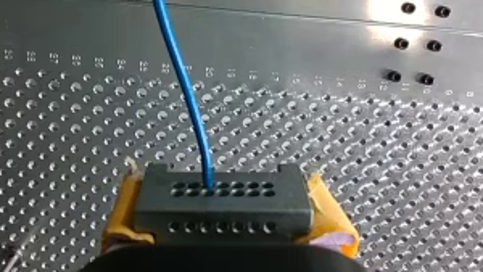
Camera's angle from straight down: 20°
